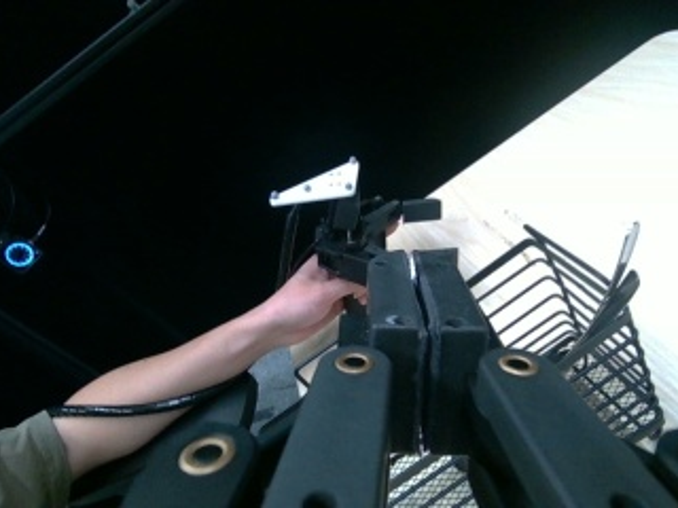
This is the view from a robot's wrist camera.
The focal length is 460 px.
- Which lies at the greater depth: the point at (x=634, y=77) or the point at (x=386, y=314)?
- My answer is the point at (x=634, y=77).
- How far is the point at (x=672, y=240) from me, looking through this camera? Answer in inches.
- 14 inches.
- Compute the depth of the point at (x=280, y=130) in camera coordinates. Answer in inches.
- Maybe 43 inches.
